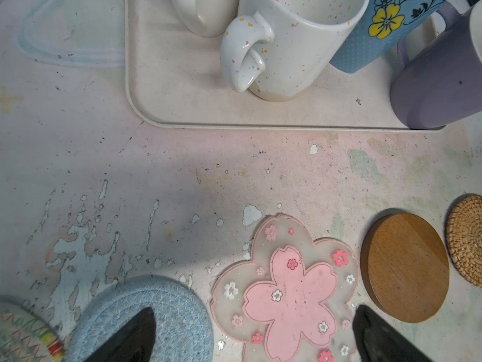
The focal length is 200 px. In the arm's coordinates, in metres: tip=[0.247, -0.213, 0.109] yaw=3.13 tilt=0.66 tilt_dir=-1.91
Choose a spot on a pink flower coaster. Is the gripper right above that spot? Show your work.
Pink flower coaster: pixel (282, 297)
Going straight down, the gripper lands at: (226, 271)
Gap right in the picture ≈ 0.056 m
Gap up in the picture ≈ -0.026 m
Picture right, in the arm's axes = (cos(yaw), sin(yaw)) = (cos(3.13), sin(3.13)) = (-1.000, 0.012)
Picture up, in the arm's axes = (-sin(yaw), cos(yaw)) = (-0.012, -1.000)
Move = gap right · picture right + gap up · picture up = 0.056 · (-1.000, 0.012) + (-0.026) · (-0.012, -1.000) = (-0.056, 0.027) m
New position = tip + move = (0.247, -0.213) + (-0.056, 0.027) = (0.191, -0.186) m
Length of the move = √((-0.056)² + 0.027²) = 0.062 m
Lined up (within 0.02 m)? 0.062 ≥ 0.02, so no
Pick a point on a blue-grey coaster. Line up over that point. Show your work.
Blue-grey coaster: pixel (183, 341)
Going straight down, the gripper lands at: (226, 271)
Gap right in the picture ≈ -0.035 m
Gap up in the picture ≈ -0.051 m
Picture right, in the arm's axes = (cos(yaw), sin(yaw)) = (cos(3.13), sin(3.13)) = (-1.000, 0.012)
Picture up, in the arm's axes = (-sin(yaw), cos(yaw)) = (-0.012, -1.000)
Move = gap right · picture right + gap up · picture up = -0.035 · (-1.000, 0.012) + (-0.051) · (-0.012, -1.000) = (0.036, 0.051) m
New position = tip + move = (0.247, -0.213) + (0.036, 0.051) = (0.283, -0.162) m
Length of the move = √(0.036² + 0.051²) = 0.062 m
Lined up before the move (within 0.02 m)? 0.062 ≥ 0.02, so no
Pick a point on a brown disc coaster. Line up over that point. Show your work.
Brown disc coaster: pixel (479, 238)
Going straight down, the gripper lands at: (226, 271)
Gap right in the picture ≈ 0.321 m
Gap up in the picture ≈ 0.024 m
Picture right, in the arm's axes = (cos(yaw), sin(yaw)) = (cos(3.13), sin(3.13)) = (-1.000, 0.012)
Picture up, in the arm's axes = (-sin(yaw), cos(yaw)) = (-0.012, -1.000)
Move = gap right · picture right + gap up · picture up = 0.321 · (-1.000, 0.012) + 0.024 · (-0.012, -1.000) = (-0.321, -0.020) m
New position = tip + move = (0.247, -0.213) + (-0.321, -0.020) = (-0.074, -0.233) m
Length of the move = √((-0.321)² + (-0.020)²) = 0.322 m
Lined up before the move (within 0.02 m)? 0.322 ≥ 0.02, so no
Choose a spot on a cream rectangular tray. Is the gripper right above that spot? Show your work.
Cream rectangular tray: pixel (179, 93)
Going straight down, the gripper lands at: (226, 271)
Gap right in the picture ≈ -0.049 m
Gap up in the picture ≈ 0.161 m
Picture right, in the arm's axes = (cos(yaw), sin(yaw)) = (cos(3.13), sin(3.13)) = (-1.000, 0.012)
Picture up, in the arm's axes = (-sin(yaw), cos(yaw)) = (-0.012, -1.000)
Move = gap right · picture right + gap up · picture up = -0.049 · (-1.000, 0.012) + 0.161 · (-0.012, -1.000) = (0.047, -0.162) m
New position = tip + move = (0.247, -0.213) + (0.047, -0.162) = (0.294, -0.375) m
Length of the move = √(0.047² + (-0.162)²) = 0.169 m
Lined up (within 0.02 m)? 0.169 ≥ 0.02, so no
